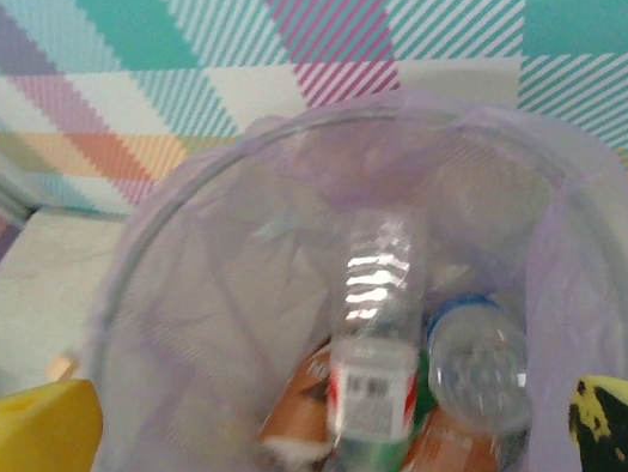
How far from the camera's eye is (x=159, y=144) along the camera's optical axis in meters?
0.540

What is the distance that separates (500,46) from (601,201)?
155 mm

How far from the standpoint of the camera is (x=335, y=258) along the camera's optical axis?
37.4 cm

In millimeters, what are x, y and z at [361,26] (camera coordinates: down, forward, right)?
(-148, 328, 34)

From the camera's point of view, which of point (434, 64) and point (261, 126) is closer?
point (261, 126)

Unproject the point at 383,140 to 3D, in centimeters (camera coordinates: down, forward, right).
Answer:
(-5.8, 28.3, 4.2)

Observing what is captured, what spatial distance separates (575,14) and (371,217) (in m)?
0.177

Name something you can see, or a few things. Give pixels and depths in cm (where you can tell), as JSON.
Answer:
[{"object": "clear bottle", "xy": [377, 332]}, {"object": "bin", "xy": [188, 296], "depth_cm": 29.5}]

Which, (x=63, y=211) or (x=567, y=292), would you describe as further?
(x=63, y=211)

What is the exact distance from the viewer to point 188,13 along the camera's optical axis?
0.364 meters

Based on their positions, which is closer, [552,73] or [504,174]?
[504,174]

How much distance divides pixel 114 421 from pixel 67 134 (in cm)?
46.5

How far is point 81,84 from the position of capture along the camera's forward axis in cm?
48.6

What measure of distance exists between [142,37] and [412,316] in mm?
321

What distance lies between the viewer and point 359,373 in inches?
12.07

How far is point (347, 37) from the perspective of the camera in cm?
34.0

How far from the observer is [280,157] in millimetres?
298

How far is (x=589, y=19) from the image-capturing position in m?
0.275
